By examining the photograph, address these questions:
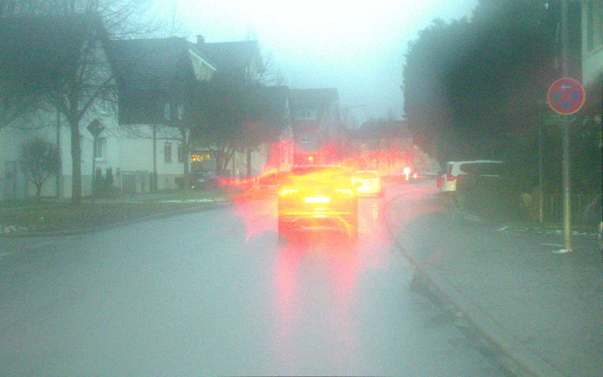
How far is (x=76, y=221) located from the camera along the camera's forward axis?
1097 inches

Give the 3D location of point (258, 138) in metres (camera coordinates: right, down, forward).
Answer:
(-2.79, -3.11, 72.79)

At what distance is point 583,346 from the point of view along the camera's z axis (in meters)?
9.11

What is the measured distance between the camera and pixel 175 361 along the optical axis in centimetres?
879

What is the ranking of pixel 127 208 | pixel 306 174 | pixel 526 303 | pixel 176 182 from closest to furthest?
pixel 526 303 → pixel 306 174 → pixel 127 208 → pixel 176 182

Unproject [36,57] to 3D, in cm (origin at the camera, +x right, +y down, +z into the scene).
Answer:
(-731, -350, 2986)

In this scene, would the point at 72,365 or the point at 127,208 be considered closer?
the point at 72,365

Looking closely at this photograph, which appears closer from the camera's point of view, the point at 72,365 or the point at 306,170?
the point at 72,365

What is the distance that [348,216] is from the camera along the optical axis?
75.8ft

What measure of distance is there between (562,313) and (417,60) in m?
31.9

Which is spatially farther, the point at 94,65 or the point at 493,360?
the point at 94,65

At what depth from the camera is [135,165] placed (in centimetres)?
7202

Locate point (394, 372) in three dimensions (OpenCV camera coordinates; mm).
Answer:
(719, 1412, 8155)

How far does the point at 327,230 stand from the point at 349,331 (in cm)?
1259

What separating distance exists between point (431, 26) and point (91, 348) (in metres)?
35.5

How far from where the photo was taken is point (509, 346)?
9378mm

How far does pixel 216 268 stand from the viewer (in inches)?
647

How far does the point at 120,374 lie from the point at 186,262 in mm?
9609

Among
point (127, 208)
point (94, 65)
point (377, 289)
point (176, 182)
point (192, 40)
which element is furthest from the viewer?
point (176, 182)

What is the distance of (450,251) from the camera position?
65.2ft

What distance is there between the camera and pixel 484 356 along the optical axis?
9229 millimetres

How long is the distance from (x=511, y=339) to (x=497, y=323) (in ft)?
3.24

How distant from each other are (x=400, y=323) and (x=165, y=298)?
10.4 ft
